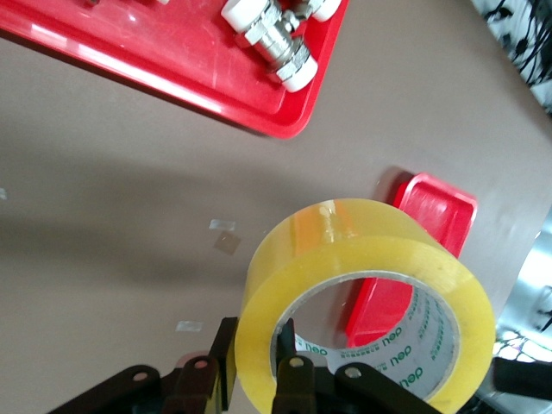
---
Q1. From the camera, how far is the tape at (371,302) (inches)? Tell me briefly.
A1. 23.7 inches, roughly.

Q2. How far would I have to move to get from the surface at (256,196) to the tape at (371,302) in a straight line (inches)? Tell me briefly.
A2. About 13.1 inches.

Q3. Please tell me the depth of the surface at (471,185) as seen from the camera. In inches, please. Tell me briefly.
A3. About 27.5 inches from the camera.

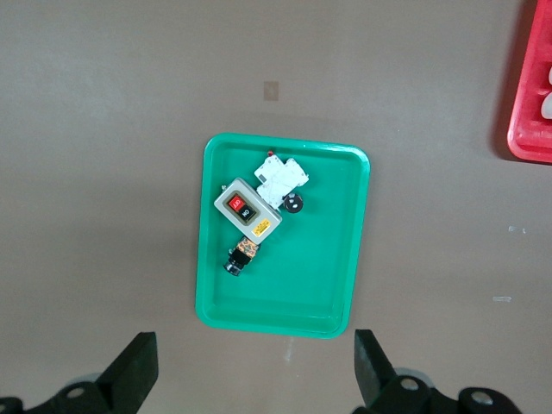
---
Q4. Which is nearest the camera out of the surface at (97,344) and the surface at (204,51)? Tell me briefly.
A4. Closer: the surface at (204,51)

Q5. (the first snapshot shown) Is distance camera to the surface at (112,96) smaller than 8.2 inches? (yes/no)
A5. no

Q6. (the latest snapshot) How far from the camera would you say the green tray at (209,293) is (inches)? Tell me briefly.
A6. It's 22.9 inches away.

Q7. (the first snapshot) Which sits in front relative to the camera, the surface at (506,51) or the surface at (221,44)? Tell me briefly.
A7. the surface at (221,44)

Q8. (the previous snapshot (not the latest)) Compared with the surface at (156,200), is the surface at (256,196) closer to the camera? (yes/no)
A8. no

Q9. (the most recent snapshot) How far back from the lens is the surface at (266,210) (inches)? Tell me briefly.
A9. It's about 20.4 inches away.

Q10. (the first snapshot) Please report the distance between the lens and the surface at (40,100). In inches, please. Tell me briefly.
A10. Approximately 10.3 inches.

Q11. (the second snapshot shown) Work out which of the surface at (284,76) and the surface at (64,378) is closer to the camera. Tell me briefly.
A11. The surface at (284,76) is closer to the camera.

